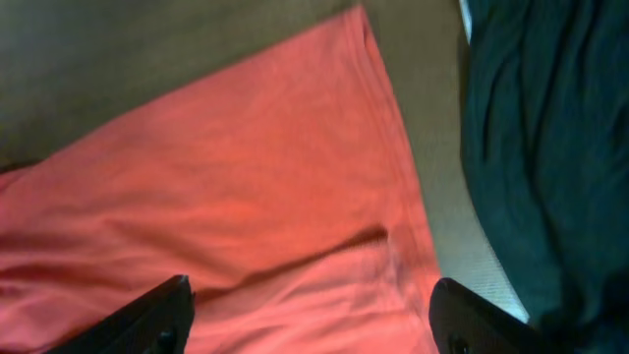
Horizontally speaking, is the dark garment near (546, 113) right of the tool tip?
Yes
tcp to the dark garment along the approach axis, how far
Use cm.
15.6 cm
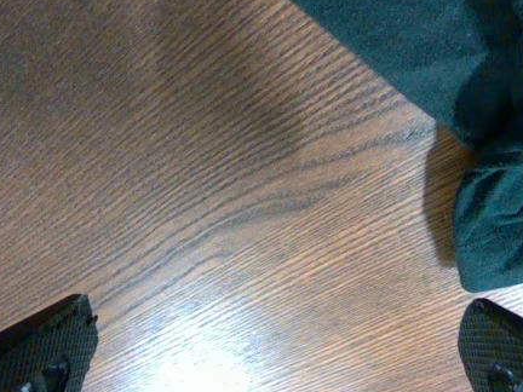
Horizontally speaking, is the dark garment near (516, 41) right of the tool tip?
Yes
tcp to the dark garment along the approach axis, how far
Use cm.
4.9 cm
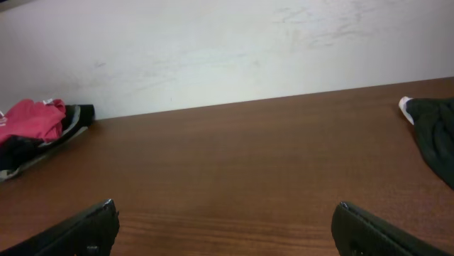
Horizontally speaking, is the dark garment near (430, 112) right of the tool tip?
Yes
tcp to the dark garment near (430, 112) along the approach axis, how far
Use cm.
28.1 cm
